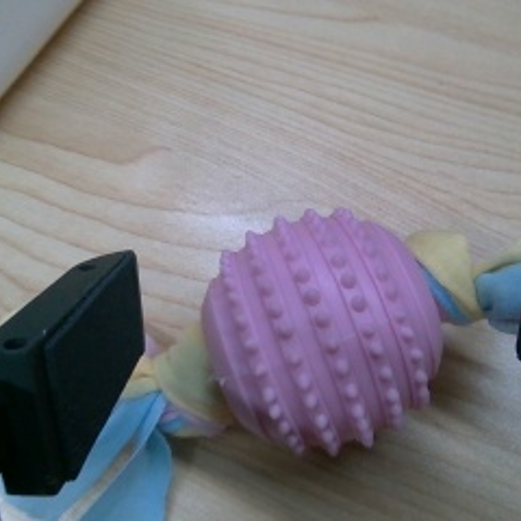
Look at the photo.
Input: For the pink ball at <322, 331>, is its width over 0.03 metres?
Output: Yep
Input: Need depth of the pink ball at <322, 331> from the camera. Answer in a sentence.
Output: Looking through the camera, the pink ball at <322, 331> is about 3.5 inches away.
